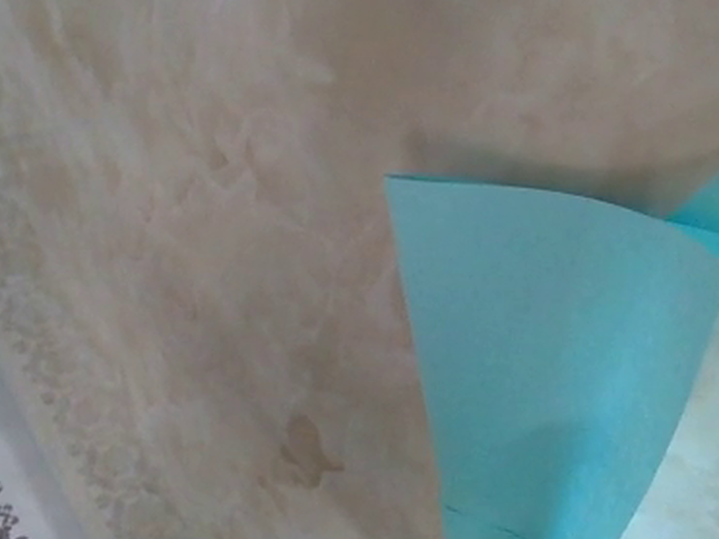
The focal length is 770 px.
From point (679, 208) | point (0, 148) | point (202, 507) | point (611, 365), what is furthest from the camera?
point (0, 148)

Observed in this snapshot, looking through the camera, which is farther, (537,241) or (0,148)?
(0,148)

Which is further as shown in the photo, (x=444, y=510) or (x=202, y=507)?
(x=202, y=507)

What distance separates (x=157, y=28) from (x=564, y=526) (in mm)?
200

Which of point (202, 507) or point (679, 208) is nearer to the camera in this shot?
point (679, 208)

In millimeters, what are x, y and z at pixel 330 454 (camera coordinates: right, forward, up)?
(-10, 270, -65)

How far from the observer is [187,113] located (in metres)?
0.266

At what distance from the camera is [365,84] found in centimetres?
18.7

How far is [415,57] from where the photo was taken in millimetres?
170

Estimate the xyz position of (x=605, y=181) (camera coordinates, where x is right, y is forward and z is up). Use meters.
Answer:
(0.047, 0.141, 0.017)

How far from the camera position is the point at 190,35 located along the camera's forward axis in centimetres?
24.5

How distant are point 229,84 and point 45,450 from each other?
584mm

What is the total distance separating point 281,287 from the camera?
0.837 feet

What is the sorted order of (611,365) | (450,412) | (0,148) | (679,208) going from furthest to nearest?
(0,148) → (450,412) → (611,365) → (679,208)

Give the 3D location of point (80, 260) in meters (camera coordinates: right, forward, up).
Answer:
(-0.146, 0.421, 0.004)

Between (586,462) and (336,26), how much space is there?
11.9cm

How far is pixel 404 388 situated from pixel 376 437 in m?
0.030

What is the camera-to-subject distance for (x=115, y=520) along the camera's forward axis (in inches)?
23.15

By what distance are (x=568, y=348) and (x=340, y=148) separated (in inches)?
3.25

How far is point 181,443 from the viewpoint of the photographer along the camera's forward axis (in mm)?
396

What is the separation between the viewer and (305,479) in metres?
0.295

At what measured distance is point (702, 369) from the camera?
0.137 m

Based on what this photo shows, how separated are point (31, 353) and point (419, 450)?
470 mm
